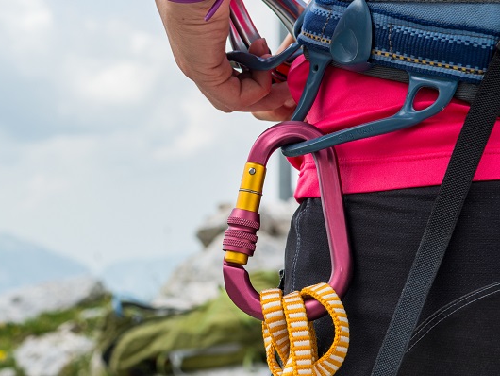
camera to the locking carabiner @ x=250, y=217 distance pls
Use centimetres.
66.7 centimetres
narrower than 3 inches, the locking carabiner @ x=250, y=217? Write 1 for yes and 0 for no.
1
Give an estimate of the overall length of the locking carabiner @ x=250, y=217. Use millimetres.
110 millimetres
